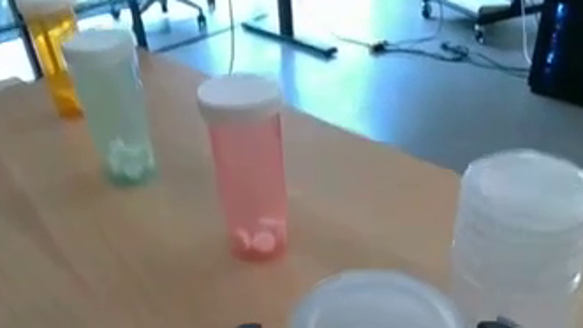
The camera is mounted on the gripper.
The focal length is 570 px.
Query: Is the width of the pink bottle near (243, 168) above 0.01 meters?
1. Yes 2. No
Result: 1. Yes
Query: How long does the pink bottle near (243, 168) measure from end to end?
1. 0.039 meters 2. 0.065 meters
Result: 2. 0.065 meters
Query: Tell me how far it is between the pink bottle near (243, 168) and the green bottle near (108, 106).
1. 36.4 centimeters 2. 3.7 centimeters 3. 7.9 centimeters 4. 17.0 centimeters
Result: 3. 7.9 centimeters
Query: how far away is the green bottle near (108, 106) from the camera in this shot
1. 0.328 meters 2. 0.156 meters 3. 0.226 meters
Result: 3. 0.226 meters
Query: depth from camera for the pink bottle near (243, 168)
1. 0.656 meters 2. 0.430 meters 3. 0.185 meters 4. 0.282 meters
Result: 3. 0.185 meters
